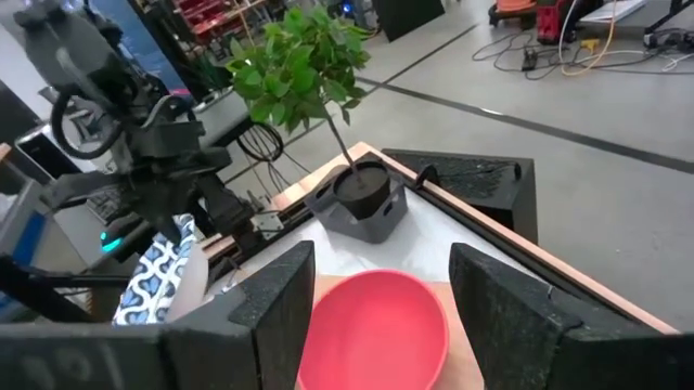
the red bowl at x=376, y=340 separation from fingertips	0.307m
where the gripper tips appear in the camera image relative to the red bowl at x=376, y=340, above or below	above
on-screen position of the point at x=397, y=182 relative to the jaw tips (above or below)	above
